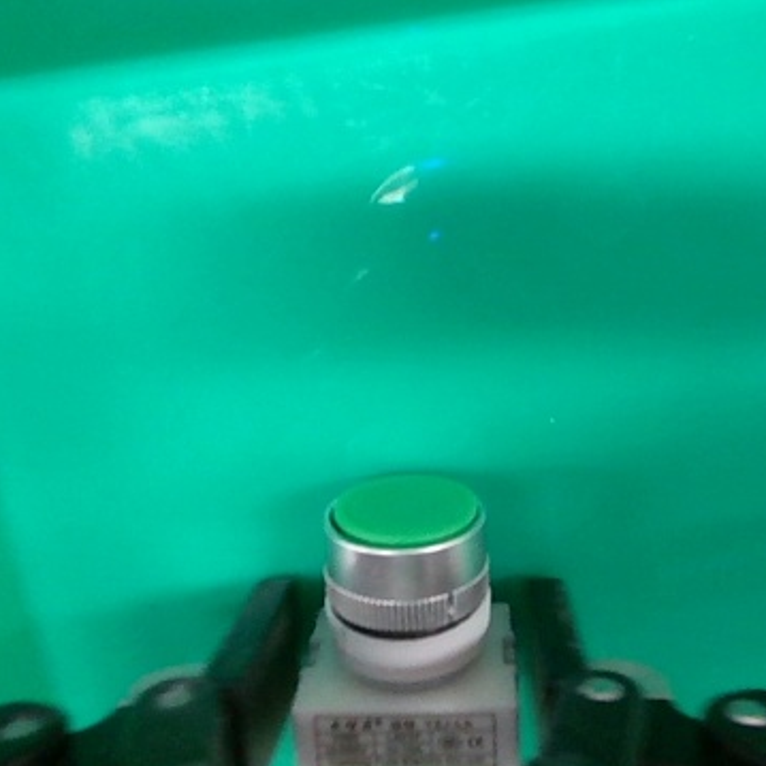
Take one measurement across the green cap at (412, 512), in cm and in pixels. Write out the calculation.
True span ≈ 2.5 cm
Opposite edges: (333, 512), (479, 512)
Span in pixels = 479 - 333 = 146 px
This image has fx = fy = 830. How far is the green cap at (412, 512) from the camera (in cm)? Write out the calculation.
Depth = focal length × true span / span in pixels = 830 × 2.5 / 146 = 14.2 cm
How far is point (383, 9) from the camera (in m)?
0.125
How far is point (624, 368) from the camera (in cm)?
14.5
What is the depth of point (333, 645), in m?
0.142
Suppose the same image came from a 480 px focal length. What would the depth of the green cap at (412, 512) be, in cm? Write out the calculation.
Depth = focal length × true span / span in pixels = 480 × 2.5 / 146 = 8.2 cm
